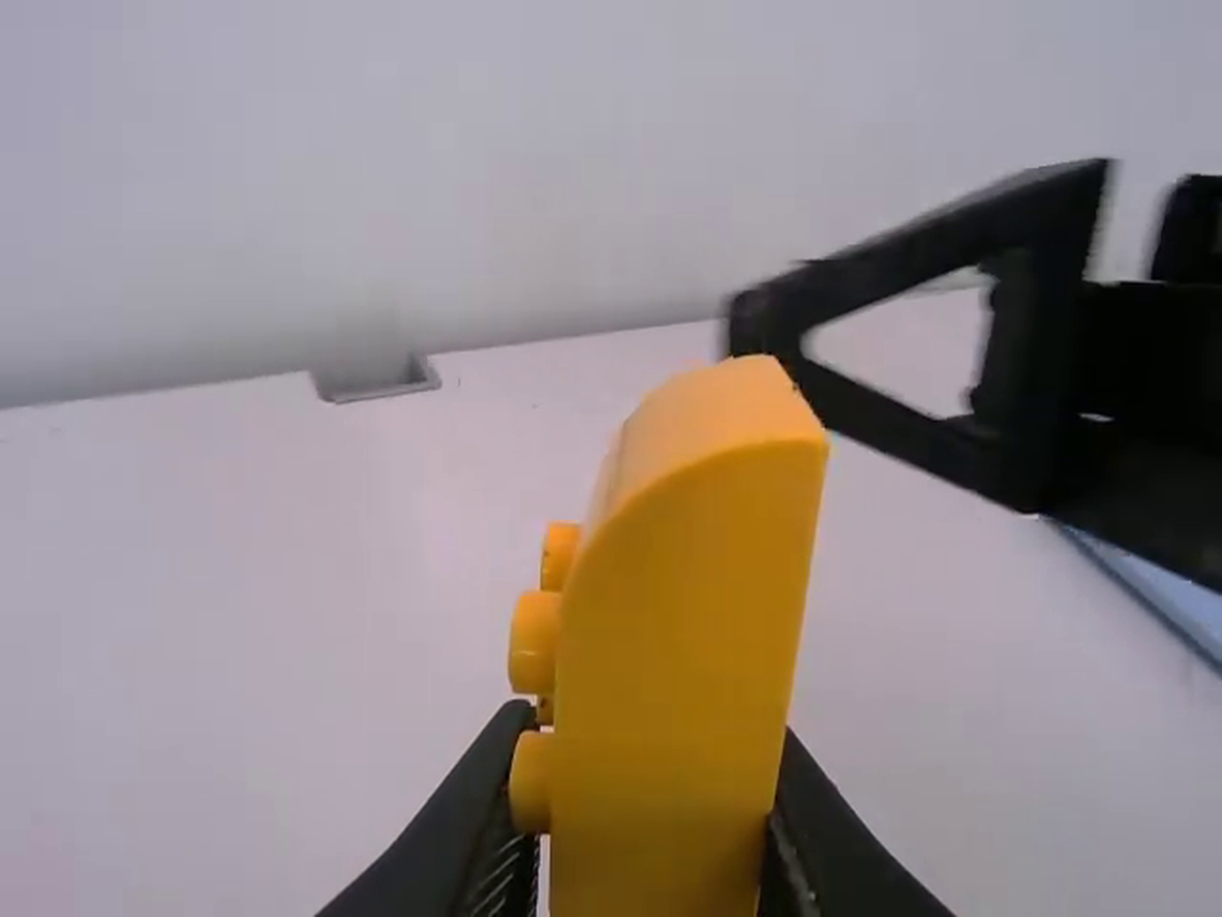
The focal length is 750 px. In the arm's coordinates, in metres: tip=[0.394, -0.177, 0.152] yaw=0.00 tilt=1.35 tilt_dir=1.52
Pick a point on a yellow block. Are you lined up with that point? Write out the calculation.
Yellow block: pixel (678, 652)
Where the gripper would land if lowered vertically: (631, 736)
Gap right in the picture ≈ -0.005 m (measured in the arm's xy plane; from this camera angle, the point appears right of the landing spot)
Gap up in the picture ≈ -0.015 m (measured in the arm's xy plane; from this camera angle, the point appears above the landing spot)
Picture right, in the arm's axes = (cos(yaw), sin(yaw)) = (cos(0.00), sin(0.00)) = (1.000, 0.000)
Picture up, in the arm's axes = (-sin(yaw), cos(yaw)) = (0.000, 1.000)
Move = gap right × picture right + gap up × picture up = -0.005 × (1.000, 0.000) + (-0.015) × (0.000, 1.000) = (-0.005, -0.015) m
Goal = tip + move = (0.394, -0.177) + (-0.005, -0.015) = (0.389, -0.192) m
Distance to move = √((-0.005)² + (-0.015)²) = 0.016 m
Lined up (within 0.02 m)? 0.016 < 0.02, so yes
